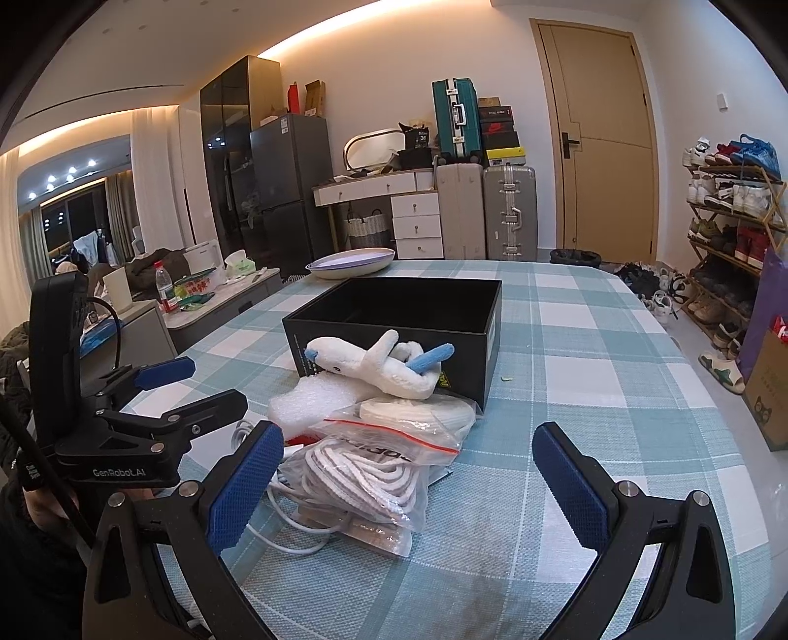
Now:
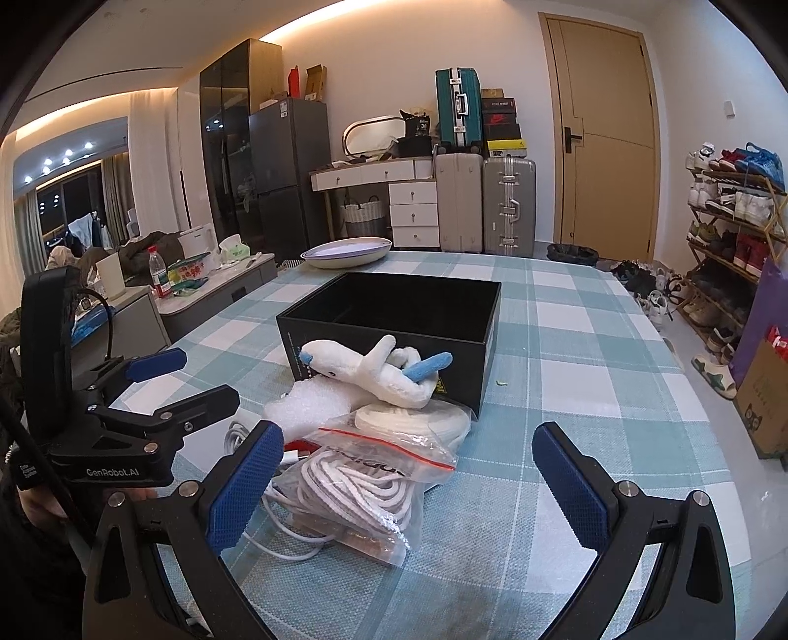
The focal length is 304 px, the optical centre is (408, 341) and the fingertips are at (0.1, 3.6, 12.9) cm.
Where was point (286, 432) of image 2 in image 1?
[291, 425]
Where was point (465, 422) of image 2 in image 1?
[470, 413]
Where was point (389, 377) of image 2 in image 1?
[393, 369]
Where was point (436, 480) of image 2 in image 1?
[440, 462]
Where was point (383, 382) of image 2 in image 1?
[386, 373]
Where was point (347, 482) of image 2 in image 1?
[350, 466]
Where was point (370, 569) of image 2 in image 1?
[376, 562]
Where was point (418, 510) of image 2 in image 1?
[423, 495]
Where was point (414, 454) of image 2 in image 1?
[419, 440]
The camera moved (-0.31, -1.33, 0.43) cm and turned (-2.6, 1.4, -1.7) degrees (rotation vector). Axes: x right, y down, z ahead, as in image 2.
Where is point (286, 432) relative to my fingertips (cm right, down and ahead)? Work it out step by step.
In image 1: (291, 425)
Lens distortion: small
Corrected for the turn = (291, 425) rotated by (2.6, -1.4, 1.7) degrees = (282, 407)
Parallax in y = 407 - 432 = -25 px
Pixels from centre = 407 - 341 = 66 px
Depth = (focal length * move down - pixels from centre * move ahead) / parallax = (304 * (-1.33) - 66 * 0.43) / (-25) = (-404.32 - 28.38) / (-25) = -432.7 / (-25) = 17.3 cm
Right of the camera ≈ -7.6 cm
Down from the camera ≈ 5.7 cm
From the fingertips = (right, down, depth) - fingertips = (-7.6, 5.7, 17.3) - (0.1, 3.6, 12.9) = (-7.7, 2.1, 4.4) cm
Is that point where the fingertips would close? no
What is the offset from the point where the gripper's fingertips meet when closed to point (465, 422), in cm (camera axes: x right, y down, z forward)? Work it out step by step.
In image 1: (470, 413)
Lens distortion: small
Corrected for the turn = (470, 413) rotated by (2.6, -1.4, 1.7) degrees = (460, 400)
Parallax in y = 400 - 422 = -22 px
Pixels from centre = 400 - 341 = 59 px
Depth = (focal length * move down - pixels from centre * move ahead) / parallax = (304 * (-1.33) - 59 * 0.43) / (-22) = (-404.32 - 25.37) / (-22) = -429.69 / (-22) = 19.5 cm
Right of the camera ≈ 3.8 cm
Down from the camera ≈ 5.4 cm
From the fingertips = (right, down, depth) - fingertips = (3.8, 5.4, 19.5) - (0.1, 3.6, 12.9) = (3.7, 1.8, 6.6) cm
Is that point where the fingertips would close? no
